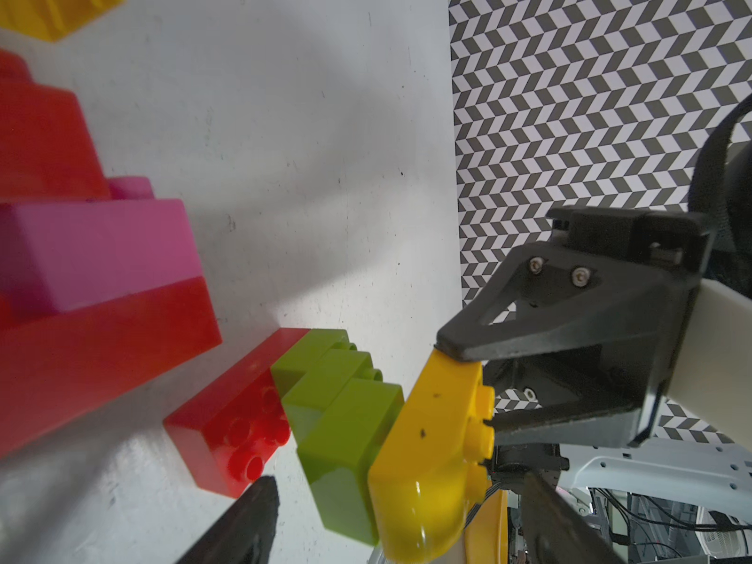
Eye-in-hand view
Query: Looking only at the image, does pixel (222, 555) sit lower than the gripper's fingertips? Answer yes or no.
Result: yes
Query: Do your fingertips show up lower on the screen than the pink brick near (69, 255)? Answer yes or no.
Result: yes
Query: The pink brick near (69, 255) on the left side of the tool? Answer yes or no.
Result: yes
